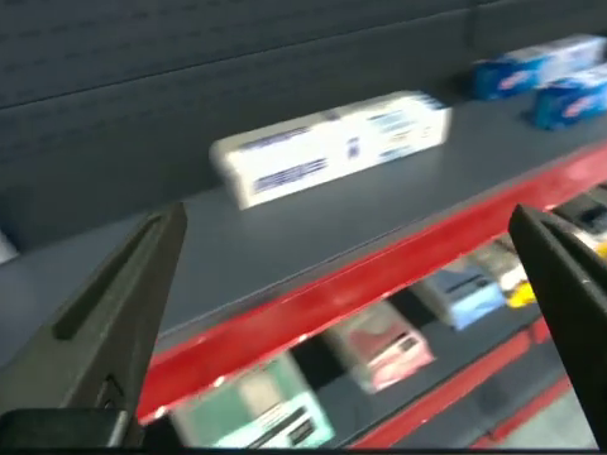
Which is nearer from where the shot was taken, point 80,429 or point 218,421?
point 80,429

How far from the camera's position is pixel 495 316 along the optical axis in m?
0.77

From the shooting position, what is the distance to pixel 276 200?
0.38m

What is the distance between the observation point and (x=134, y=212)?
0.38 m

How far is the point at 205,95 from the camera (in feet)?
1.68

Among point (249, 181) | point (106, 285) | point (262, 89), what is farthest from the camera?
point (262, 89)

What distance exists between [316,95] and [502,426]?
947 millimetres

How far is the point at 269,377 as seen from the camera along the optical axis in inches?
24.48

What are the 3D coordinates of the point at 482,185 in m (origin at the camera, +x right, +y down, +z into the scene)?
(0.160, -0.038, 0.366)

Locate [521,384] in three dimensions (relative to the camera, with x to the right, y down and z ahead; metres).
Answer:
(0.574, 0.415, 1.065)

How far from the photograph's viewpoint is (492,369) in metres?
0.72

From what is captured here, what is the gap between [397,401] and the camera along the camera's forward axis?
0.67 metres

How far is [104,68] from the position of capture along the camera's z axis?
0.45 meters

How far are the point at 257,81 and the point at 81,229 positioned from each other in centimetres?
29.0

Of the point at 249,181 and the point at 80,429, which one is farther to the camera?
the point at 249,181

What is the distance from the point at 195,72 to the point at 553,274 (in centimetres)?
48.0

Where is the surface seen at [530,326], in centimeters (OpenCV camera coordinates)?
(42.0, 18.4, 75.0)

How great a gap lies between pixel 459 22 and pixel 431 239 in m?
0.48

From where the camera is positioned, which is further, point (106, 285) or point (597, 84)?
point (597, 84)

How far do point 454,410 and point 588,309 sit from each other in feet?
3.61

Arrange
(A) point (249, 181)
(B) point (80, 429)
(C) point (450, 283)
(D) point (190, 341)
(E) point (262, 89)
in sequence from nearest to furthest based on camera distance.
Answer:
1. (B) point (80, 429)
2. (D) point (190, 341)
3. (A) point (249, 181)
4. (E) point (262, 89)
5. (C) point (450, 283)

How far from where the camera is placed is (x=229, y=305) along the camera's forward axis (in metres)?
0.29

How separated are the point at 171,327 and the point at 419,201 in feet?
0.73
